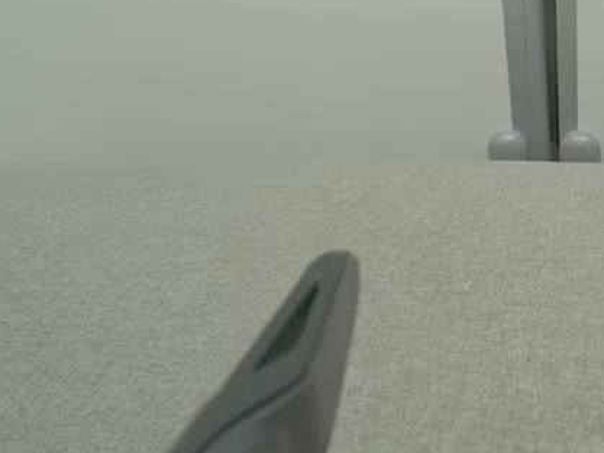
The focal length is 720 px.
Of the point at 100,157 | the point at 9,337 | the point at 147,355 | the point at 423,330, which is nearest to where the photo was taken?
the point at 423,330

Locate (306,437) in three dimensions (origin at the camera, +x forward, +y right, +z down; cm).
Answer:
(8.6, 0.1, 2.5)

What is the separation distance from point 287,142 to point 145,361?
1.677ft

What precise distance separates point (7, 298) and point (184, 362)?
111 millimetres

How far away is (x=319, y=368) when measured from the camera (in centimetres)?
8.8

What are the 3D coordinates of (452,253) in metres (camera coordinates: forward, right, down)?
(0.301, 0.064, 0.011)

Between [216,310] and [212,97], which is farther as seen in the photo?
[212,97]

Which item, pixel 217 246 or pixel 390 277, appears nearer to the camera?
pixel 390 277

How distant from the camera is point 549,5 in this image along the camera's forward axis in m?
0.600

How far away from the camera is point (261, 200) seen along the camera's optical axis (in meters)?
0.390

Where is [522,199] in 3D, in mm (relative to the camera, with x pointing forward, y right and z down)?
(337, 107, -15)

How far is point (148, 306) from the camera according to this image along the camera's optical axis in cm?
31.9

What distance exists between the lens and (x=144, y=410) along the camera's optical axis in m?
0.262

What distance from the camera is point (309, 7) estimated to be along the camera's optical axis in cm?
68.3

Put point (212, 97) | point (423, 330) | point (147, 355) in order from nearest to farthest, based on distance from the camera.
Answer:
point (423, 330) → point (147, 355) → point (212, 97)

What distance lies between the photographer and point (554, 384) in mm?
220

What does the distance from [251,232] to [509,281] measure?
0.136 meters

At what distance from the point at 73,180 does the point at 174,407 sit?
25.6 centimetres

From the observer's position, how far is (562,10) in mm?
584

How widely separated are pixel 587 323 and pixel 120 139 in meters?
0.702

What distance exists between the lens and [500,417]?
0.705 feet

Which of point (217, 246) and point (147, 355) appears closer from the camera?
point (147, 355)

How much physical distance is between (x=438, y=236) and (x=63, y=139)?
674 millimetres
